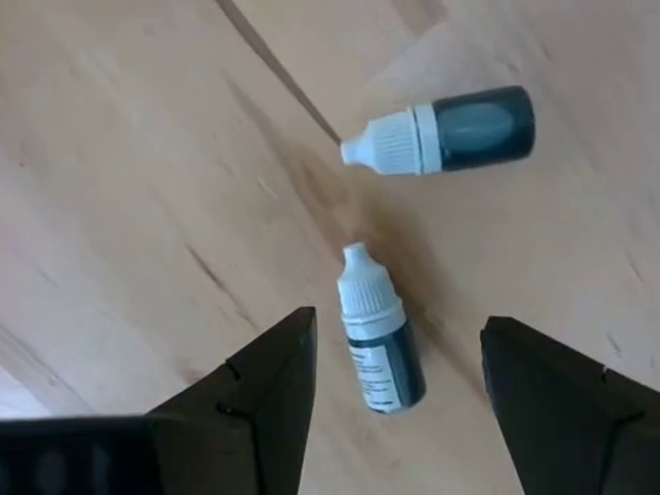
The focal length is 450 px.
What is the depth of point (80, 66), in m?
0.124
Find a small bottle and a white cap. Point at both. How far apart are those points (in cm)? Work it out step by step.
Small bottle: at (468, 131), depth: about 10.9 cm
White cap: at (374, 316), depth: about 12.2 cm
Gap across the image: about 5.2 cm
Depth gap = 12.2 - 10.9 = 1.3 cm
Total distance = sqrt(gap across the image^2 + depth gap^2) = sqrt(5.2^2 + 1.3^2) = 5.4 cm
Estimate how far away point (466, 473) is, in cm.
15.1
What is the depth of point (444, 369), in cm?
14.2
